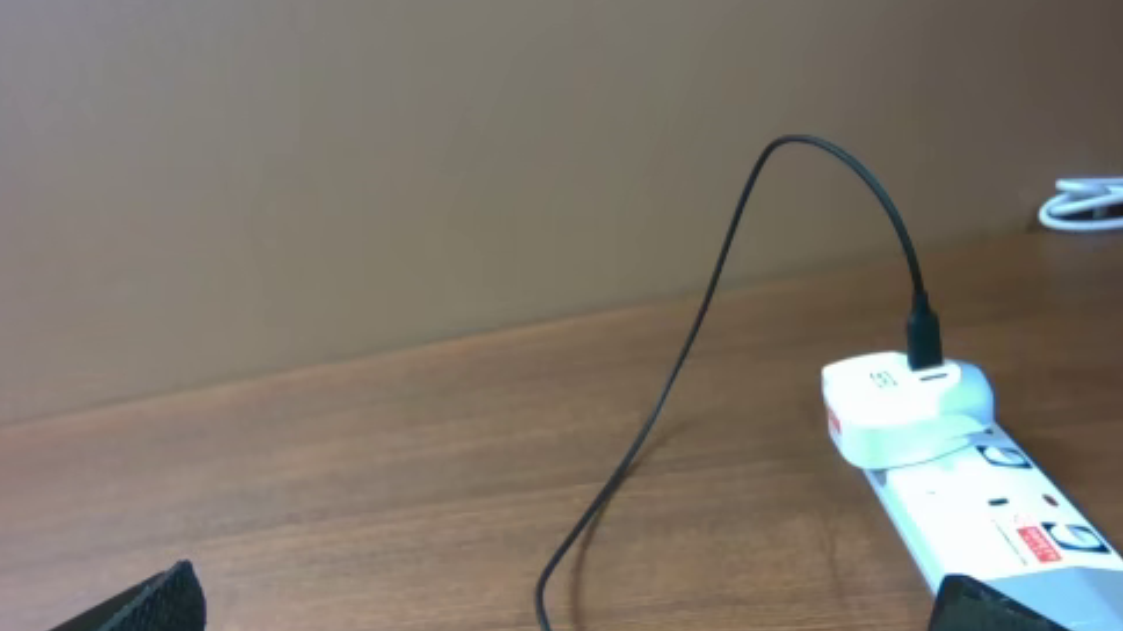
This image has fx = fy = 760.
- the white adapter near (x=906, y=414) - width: 7cm
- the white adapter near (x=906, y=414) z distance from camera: 33cm
